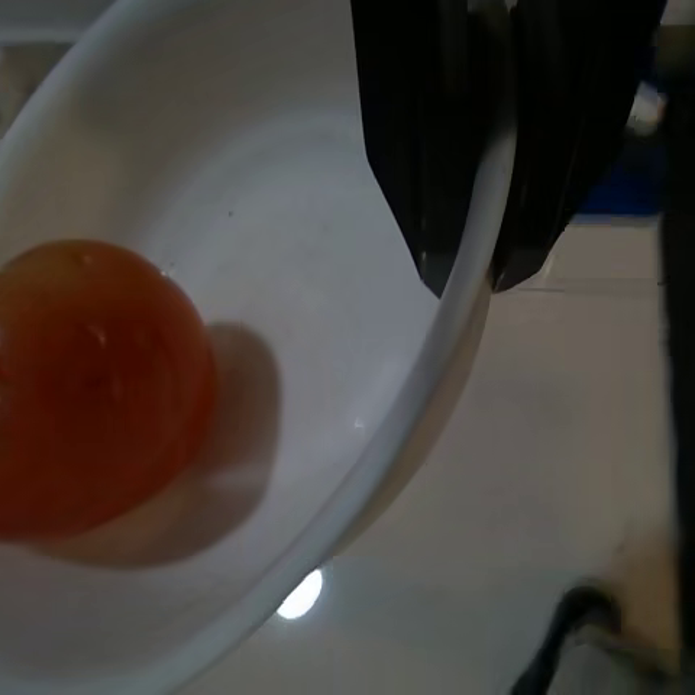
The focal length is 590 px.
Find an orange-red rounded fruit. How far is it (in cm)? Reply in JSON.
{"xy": [71, 391], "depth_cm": 11.3}
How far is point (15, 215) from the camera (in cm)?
16.9
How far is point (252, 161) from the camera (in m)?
0.16
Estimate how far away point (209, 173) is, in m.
0.17
